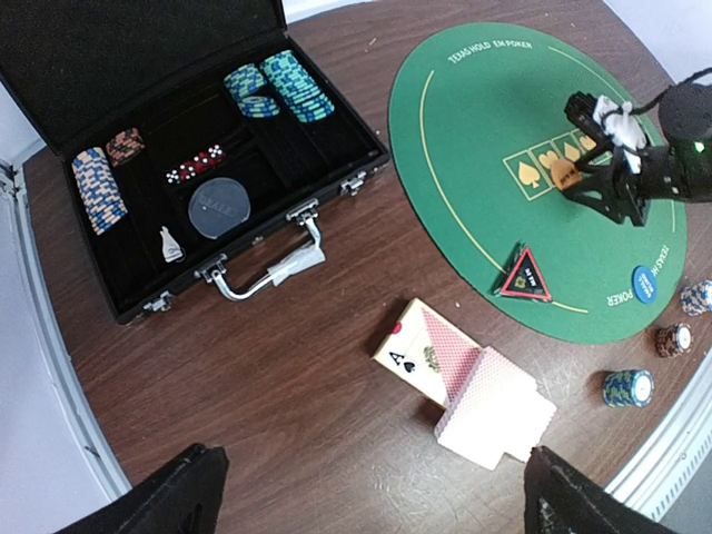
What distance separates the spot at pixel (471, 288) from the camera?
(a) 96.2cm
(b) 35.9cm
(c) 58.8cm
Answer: (b) 35.9cm
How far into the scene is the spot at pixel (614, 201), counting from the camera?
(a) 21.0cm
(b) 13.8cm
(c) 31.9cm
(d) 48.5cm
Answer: (c) 31.9cm
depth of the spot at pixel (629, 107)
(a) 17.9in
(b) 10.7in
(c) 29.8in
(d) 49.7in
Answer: (b) 10.7in
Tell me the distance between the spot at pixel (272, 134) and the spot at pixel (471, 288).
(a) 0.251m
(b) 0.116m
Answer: (a) 0.251m
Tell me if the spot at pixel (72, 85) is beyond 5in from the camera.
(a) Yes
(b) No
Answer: (a) Yes
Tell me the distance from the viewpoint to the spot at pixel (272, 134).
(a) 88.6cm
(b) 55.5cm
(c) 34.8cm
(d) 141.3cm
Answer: (c) 34.8cm
